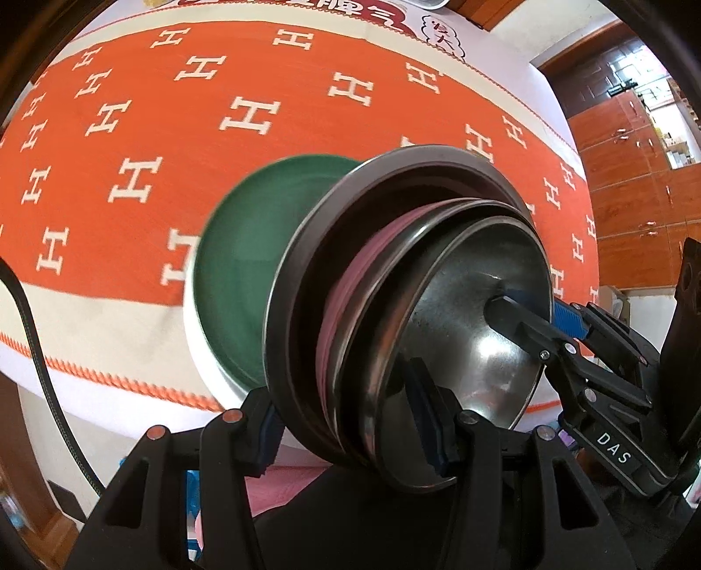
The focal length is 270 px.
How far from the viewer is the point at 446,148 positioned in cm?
8.9

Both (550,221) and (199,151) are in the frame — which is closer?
(199,151)

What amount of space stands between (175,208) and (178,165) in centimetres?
4.0

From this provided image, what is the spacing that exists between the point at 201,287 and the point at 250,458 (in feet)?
0.380

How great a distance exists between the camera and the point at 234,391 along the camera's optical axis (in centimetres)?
17.1

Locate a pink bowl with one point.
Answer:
(346, 280)

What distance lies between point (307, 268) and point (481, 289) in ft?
0.295

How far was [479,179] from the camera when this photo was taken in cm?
9.9

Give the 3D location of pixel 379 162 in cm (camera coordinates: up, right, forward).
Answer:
(4.4, 1.0, 8.1)

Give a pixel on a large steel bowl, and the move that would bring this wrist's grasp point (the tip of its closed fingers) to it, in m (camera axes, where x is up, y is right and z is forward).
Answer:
(306, 272), offset (0.042, -0.012, -0.052)

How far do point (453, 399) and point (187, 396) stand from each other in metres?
0.189

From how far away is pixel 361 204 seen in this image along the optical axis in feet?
0.278

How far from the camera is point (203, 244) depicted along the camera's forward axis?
0.145m

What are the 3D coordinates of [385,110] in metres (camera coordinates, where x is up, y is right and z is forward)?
(0.198, 0.039, 0.236)

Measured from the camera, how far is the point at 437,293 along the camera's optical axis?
0.387 ft

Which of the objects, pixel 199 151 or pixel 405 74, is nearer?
pixel 199 151

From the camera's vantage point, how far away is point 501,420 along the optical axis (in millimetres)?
124

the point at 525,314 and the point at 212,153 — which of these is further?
the point at 212,153

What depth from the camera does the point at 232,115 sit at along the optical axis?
19.0cm
